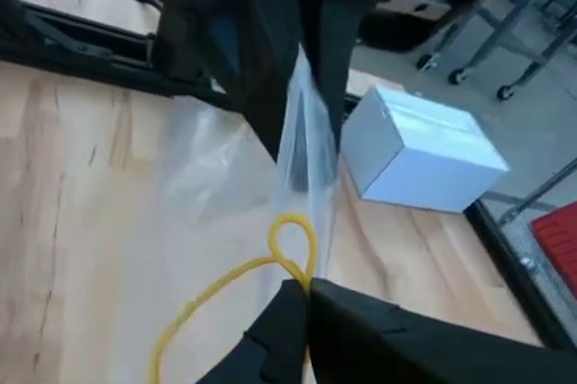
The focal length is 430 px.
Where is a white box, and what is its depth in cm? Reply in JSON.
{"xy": [424, 160], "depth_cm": 43.3}
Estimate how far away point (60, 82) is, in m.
0.39
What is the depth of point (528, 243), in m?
1.31
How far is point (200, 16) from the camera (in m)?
0.14
